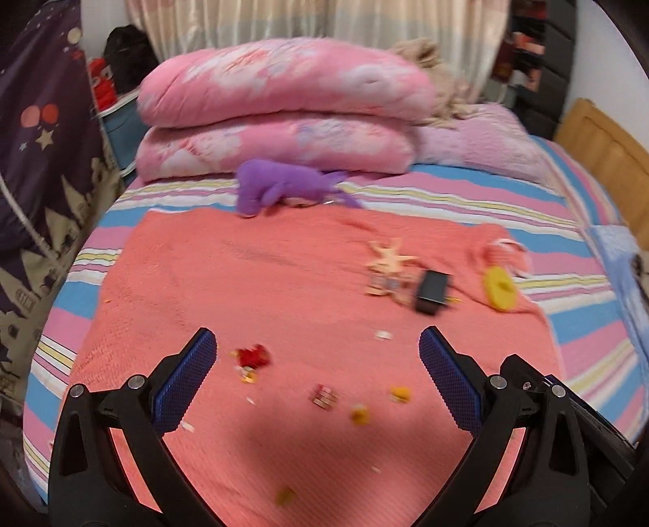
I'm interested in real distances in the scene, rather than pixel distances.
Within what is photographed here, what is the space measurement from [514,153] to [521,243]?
36.1cm

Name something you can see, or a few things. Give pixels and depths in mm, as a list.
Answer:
- coral knitted blanket [243, 284]: 368 mm

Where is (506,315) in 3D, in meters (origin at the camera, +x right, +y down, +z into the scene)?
(0.307, 0.090, 0.327)

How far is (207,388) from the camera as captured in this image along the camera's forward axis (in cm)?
26.6

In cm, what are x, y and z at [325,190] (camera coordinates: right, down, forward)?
(0.8, -13.0, 45.3)

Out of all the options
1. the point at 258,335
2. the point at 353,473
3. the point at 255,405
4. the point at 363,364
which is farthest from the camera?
the point at 258,335

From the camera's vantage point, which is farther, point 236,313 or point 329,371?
point 236,313

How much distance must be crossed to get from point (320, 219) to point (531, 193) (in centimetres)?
71.3

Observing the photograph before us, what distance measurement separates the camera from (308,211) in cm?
46.0

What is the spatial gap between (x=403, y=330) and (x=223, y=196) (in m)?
0.44

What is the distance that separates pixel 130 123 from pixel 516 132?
5.813ft

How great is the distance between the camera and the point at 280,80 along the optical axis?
0.38m

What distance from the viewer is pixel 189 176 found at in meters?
0.56

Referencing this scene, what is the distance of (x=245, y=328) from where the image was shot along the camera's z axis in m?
0.33

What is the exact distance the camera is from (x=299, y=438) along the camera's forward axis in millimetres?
231

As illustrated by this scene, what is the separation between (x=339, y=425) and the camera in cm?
24.2

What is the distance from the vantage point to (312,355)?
301 mm
